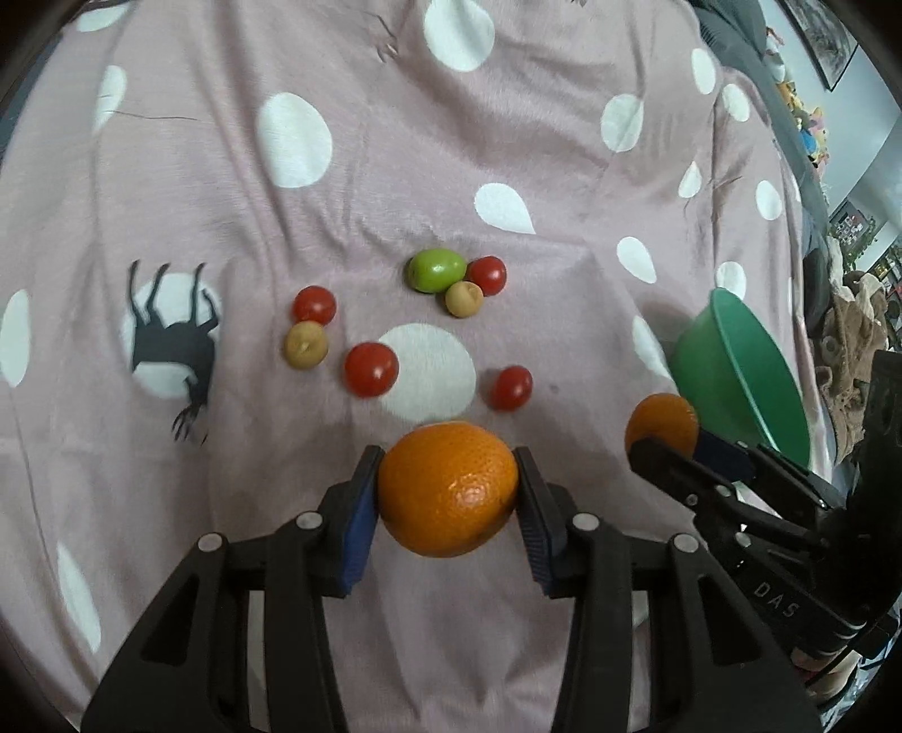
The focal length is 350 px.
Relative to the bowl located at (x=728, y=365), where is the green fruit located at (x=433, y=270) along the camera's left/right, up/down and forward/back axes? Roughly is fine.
left by 206 mm, up by 64 mm and forward by 44 mm

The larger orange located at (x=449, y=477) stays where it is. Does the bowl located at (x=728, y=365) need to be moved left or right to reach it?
left

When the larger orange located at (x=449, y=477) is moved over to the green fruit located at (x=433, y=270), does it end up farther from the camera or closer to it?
farther

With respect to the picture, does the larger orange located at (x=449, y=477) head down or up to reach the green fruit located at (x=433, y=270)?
up

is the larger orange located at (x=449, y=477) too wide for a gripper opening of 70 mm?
nope

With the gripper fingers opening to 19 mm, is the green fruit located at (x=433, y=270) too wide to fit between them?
yep

